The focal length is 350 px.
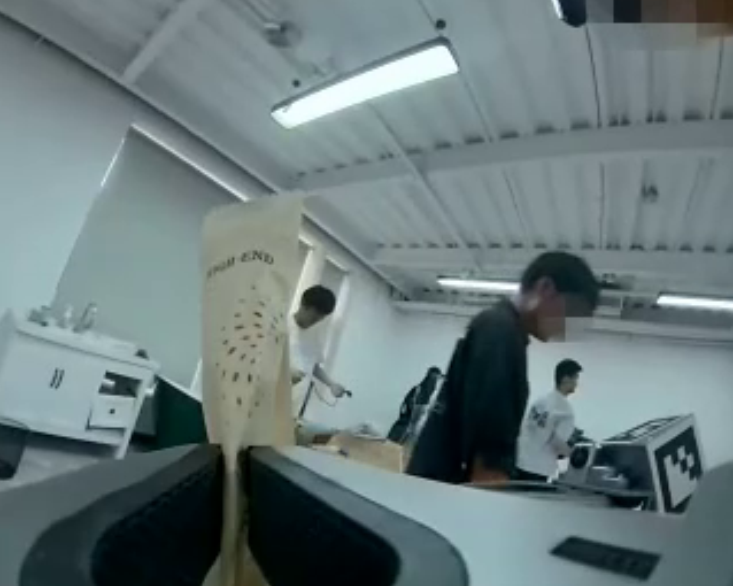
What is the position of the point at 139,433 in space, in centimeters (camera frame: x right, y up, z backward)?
(-173.8, -119.7, -228.0)

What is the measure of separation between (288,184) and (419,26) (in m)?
2.130

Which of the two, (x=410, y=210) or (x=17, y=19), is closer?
(x=17, y=19)

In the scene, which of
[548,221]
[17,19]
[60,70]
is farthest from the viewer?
[548,221]

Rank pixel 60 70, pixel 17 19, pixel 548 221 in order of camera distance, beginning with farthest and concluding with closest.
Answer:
pixel 548 221 > pixel 60 70 > pixel 17 19

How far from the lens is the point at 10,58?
1.254m

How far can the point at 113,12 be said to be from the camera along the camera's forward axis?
58.52 inches

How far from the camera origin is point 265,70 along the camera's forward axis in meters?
2.066

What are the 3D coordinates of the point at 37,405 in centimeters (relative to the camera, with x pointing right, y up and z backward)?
(-186.2, -74.0, -138.8)

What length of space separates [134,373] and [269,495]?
7.944 feet

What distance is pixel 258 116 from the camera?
2574 millimetres

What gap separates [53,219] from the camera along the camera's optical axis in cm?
175.3

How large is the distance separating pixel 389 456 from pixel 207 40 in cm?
371.1

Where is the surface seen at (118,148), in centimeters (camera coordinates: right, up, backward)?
(-191.0, 119.6, -213.7)

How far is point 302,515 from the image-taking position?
8.8 cm

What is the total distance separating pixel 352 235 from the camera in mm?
4405

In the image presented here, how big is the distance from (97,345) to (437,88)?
2.728 meters

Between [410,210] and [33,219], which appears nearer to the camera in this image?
[33,219]

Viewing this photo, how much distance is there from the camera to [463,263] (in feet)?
13.740

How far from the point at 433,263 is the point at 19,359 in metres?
4.182

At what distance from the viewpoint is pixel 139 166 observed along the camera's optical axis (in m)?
2.351

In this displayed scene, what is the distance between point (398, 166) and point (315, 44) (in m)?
1.373

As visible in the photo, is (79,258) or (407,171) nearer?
(79,258)
